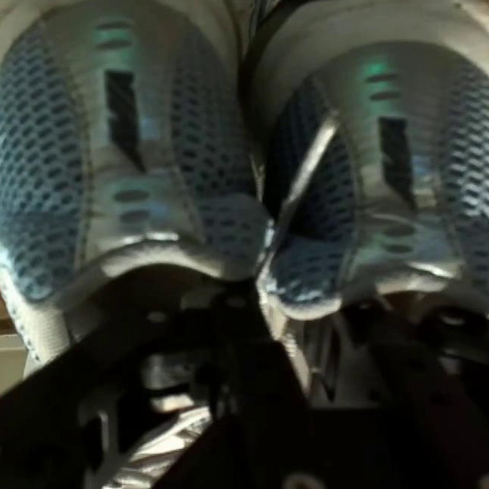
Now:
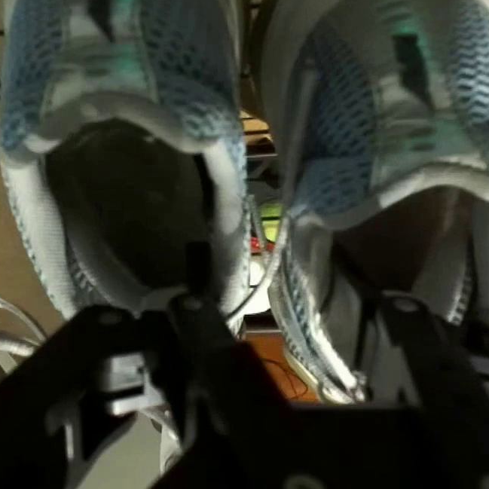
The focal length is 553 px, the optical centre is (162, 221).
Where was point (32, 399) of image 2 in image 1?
on the gripper
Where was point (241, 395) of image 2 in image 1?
on the gripper
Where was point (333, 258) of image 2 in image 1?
moved
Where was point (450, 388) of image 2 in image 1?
on the gripper
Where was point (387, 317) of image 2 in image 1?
on the gripper
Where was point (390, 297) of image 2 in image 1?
on the gripper
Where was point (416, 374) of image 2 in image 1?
on the gripper
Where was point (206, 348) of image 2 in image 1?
on the gripper
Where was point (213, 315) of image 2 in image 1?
on the gripper
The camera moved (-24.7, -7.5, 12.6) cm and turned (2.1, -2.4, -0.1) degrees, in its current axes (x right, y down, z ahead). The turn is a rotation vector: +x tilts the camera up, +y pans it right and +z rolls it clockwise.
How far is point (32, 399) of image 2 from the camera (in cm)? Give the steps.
In image 1: it moves with the camera, so can't triangulate
Estimated depth ≈ 9.4 cm
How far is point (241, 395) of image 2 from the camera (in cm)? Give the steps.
In image 1: it moves with the camera, so can't triangulate
Estimated depth ≈ 8.9 cm
